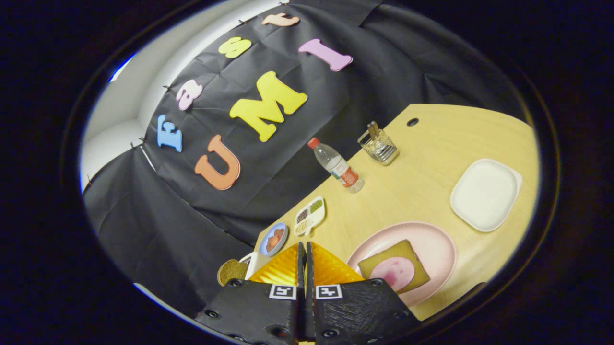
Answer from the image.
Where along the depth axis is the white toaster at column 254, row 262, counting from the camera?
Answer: 25.3 cm
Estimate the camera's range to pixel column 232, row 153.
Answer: 77.7 cm
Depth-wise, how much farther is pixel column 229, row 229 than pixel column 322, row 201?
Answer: 28.7 cm
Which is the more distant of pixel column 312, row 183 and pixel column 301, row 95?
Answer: pixel column 312, row 183
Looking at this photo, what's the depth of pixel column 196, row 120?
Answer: 68.7 cm
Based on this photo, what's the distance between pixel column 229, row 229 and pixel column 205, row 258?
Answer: 31.2 cm
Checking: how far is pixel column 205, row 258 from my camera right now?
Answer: 65.8 cm
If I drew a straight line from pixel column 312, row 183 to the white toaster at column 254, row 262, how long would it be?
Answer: 63.1 cm
